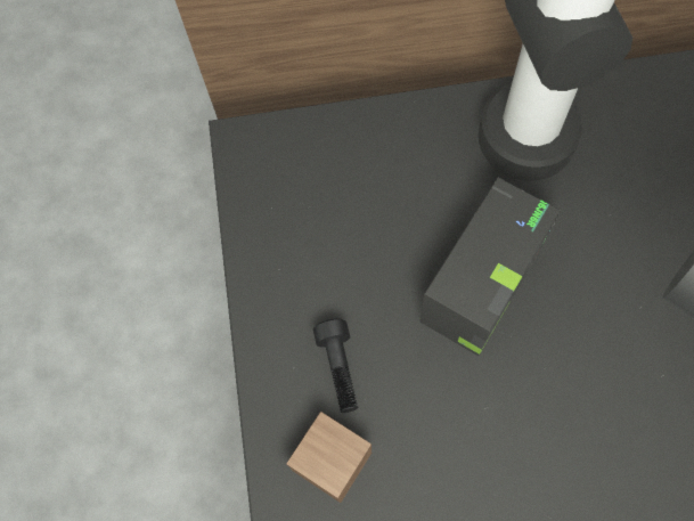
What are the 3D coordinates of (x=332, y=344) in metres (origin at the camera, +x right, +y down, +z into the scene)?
(-0.012, 0.072, 0.648)

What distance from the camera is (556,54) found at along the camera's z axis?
1.790 feet

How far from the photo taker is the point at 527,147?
700mm

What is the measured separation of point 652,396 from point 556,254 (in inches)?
5.95

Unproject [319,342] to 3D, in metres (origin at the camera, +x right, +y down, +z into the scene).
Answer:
(-0.023, 0.071, 0.652)

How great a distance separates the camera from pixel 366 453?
59.3 centimetres

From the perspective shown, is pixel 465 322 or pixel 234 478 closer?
pixel 465 322

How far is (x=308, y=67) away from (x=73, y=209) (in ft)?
2.890

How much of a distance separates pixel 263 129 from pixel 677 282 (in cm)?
49.2

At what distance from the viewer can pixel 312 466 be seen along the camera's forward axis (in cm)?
58.6

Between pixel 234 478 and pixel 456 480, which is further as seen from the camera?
pixel 234 478

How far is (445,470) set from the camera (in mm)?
627

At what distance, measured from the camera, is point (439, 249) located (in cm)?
70.3

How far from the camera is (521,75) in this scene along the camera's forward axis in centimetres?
63.1

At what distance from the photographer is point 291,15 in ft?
2.583

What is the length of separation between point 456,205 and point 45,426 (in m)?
1.015

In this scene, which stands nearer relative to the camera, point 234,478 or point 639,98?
point 639,98

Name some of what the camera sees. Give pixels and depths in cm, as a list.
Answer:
- block (331, 457): 58.8 cm
- box (487, 266): 61.3 cm
- bolt (337, 359): 64.3 cm
